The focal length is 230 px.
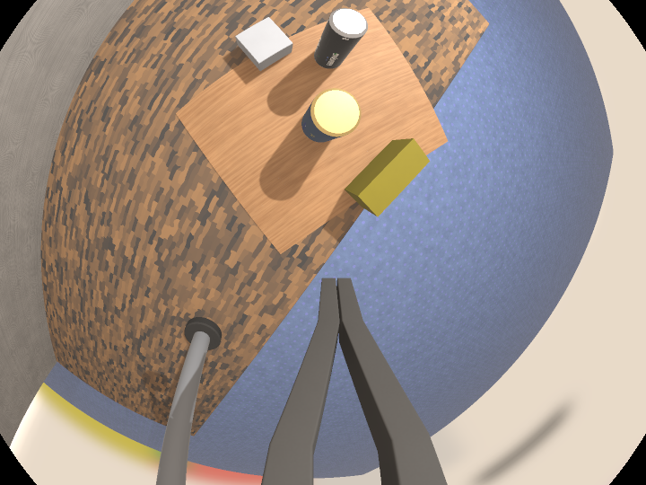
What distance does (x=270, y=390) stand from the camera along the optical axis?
5.156ft

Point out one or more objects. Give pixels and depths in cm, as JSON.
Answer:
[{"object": "block", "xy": [388, 175], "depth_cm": 34.7}, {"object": "can", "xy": [331, 116], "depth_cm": 26.0}, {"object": "box", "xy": [264, 43], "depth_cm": 26.9}]

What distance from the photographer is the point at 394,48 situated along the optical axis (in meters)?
0.334

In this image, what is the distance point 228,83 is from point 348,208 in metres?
0.323

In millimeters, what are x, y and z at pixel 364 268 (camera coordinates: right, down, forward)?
(239, 146, 1317)

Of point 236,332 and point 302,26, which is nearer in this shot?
point 302,26

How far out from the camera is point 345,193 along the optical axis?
42.4 centimetres

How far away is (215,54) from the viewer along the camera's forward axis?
0.287 m

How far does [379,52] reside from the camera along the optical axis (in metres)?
0.335

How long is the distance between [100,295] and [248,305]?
41.3 centimetres

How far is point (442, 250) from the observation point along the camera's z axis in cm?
139.1

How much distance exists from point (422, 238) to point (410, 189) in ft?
1.033

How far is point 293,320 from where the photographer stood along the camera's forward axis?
1354 millimetres

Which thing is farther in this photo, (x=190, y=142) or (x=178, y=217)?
(x=178, y=217)

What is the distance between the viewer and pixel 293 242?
0.438 metres

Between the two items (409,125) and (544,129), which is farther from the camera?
(544,129)

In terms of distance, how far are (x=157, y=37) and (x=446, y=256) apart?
171.3 cm

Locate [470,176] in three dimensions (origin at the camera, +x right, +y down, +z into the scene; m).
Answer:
(0.943, -0.421, 1.246)
